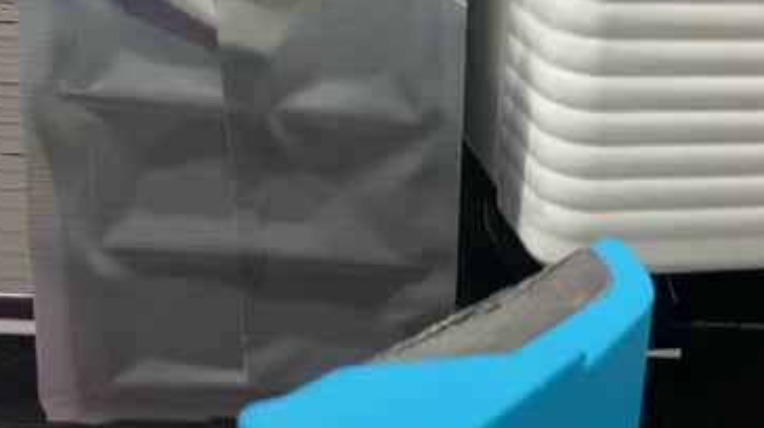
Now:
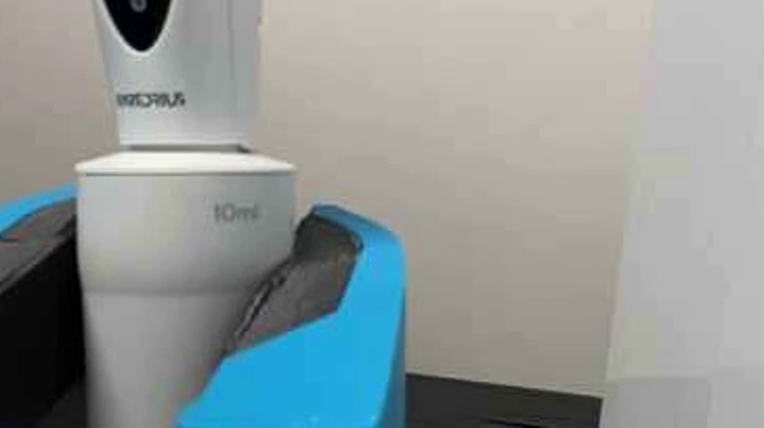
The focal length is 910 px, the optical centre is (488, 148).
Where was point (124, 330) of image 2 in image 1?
out of view
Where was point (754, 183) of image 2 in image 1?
out of view
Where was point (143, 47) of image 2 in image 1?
out of view
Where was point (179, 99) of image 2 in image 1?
out of view
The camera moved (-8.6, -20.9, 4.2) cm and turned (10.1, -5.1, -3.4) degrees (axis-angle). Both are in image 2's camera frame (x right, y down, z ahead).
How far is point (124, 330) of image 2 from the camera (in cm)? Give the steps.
Match in image 1: out of view, so can't triangulate
Depth ≈ 10.8 cm
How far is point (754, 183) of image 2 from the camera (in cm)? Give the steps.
Match in image 1: out of view, so can't triangulate
Depth ≈ 32.5 cm
